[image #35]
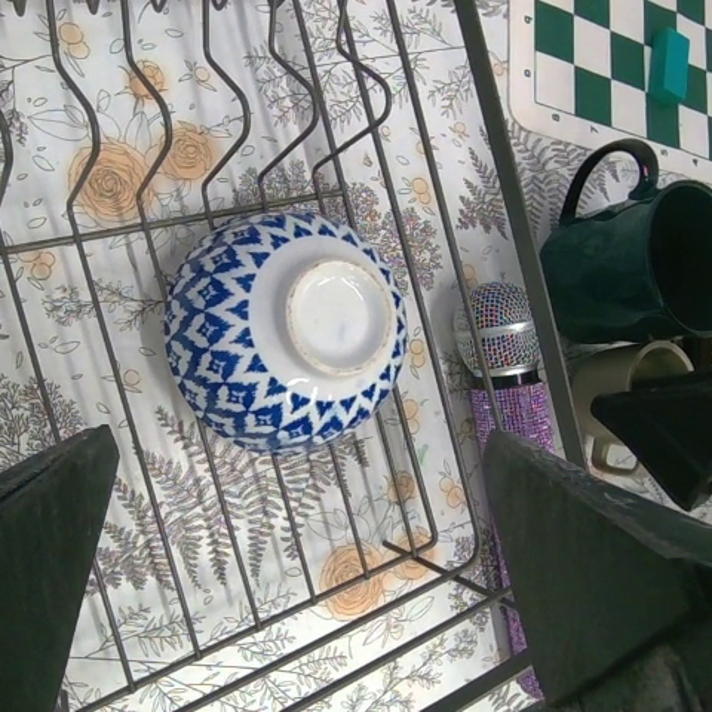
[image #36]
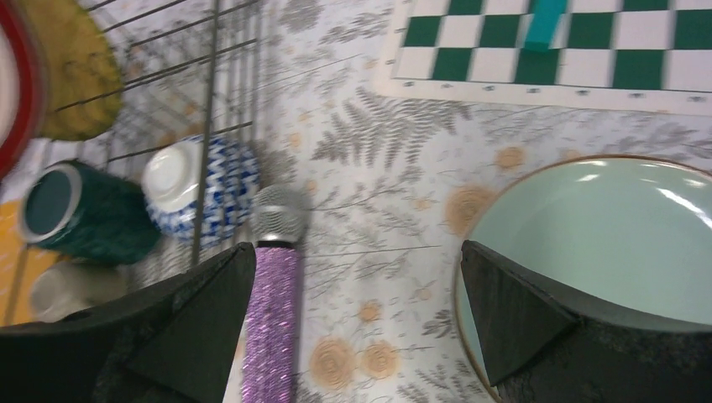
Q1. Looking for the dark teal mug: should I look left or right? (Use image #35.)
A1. right

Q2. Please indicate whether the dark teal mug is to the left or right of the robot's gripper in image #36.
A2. left

